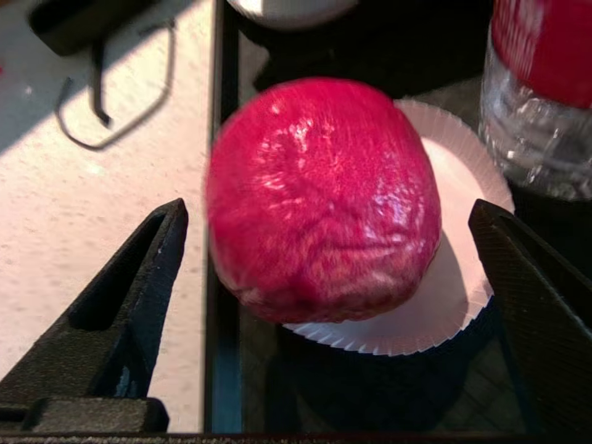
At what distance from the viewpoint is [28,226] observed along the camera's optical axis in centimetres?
26.0

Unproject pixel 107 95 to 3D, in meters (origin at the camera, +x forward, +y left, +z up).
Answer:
(0.279, 0.132, 0.089)

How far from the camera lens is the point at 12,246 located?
0.257 m

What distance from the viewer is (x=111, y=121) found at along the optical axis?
26.9 centimetres

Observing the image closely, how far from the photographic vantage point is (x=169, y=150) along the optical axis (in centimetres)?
24.4

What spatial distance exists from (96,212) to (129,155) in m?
0.041

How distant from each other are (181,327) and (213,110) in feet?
0.435

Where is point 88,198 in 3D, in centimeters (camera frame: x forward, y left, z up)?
(25.2, 13.1, 1.5)

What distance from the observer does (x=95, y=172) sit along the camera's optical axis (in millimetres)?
257

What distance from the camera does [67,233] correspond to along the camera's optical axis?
0.809ft

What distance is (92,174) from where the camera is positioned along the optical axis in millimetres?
257

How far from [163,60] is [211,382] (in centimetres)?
21.2

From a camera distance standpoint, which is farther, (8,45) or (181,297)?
(8,45)

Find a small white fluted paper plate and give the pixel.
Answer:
(460, 296)

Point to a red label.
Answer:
[586,92]

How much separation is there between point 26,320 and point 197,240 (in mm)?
116

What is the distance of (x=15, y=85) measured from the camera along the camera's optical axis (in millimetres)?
315

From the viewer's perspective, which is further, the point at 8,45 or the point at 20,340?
the point at 8,45
